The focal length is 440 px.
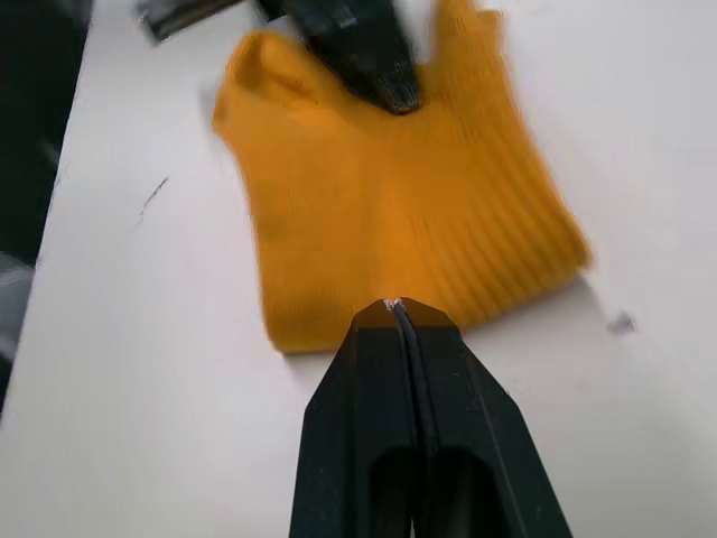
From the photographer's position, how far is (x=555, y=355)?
3.97 inches

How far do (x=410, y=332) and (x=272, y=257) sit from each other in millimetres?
50

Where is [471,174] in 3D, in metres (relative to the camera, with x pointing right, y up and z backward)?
(0.031, 0.026, -0.122)

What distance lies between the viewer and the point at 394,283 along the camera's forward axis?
112mm

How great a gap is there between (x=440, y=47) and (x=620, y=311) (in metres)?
0.10

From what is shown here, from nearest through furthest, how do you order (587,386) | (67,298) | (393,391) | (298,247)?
1. (393,391)
2. (587,386)
3. (298,247)
4. (67,298)

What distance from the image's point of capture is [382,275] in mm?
113

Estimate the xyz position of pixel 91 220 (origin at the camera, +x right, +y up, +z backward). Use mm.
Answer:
(-96, 17, -158)

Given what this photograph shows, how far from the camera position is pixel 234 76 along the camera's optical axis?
149 millimetres

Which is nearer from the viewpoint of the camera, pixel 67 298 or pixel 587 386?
pixel 587 386

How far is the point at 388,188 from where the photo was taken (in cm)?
12.9

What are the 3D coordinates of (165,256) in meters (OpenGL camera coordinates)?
(-0.062, 0.004, -0.142)

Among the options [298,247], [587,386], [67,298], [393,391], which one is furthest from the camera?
[67,298]

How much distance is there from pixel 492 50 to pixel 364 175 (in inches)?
2.23

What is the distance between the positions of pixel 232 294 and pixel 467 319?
68 mm

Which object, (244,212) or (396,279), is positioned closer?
(396,279)

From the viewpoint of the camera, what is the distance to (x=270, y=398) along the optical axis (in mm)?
110

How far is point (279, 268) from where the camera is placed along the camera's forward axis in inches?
4.49

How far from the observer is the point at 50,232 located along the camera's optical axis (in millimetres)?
158

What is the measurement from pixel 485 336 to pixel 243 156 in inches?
3.51

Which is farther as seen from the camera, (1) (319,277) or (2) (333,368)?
(1) (319,277)

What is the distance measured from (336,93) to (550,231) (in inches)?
3.35

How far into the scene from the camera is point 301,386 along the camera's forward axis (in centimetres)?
11.0
